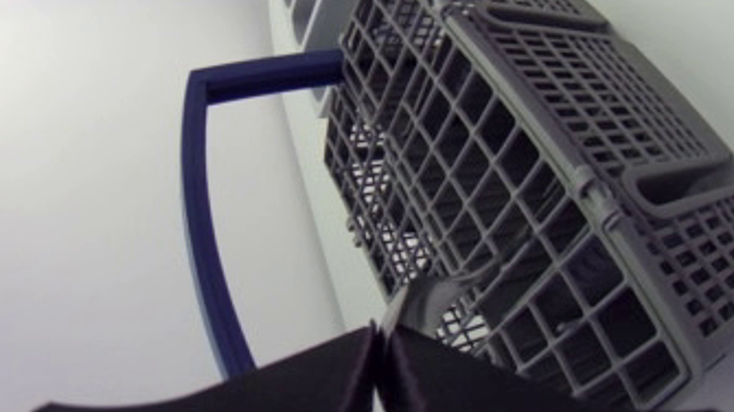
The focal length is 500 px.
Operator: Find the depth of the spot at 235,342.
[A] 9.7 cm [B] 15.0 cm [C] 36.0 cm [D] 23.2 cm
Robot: B
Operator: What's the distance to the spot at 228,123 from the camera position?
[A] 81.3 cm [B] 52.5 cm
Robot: A
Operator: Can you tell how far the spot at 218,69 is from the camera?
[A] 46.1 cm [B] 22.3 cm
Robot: B
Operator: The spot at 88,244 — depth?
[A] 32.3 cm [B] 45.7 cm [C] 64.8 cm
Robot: C
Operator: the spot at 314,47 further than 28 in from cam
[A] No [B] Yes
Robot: A
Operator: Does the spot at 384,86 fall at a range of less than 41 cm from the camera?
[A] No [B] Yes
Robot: B
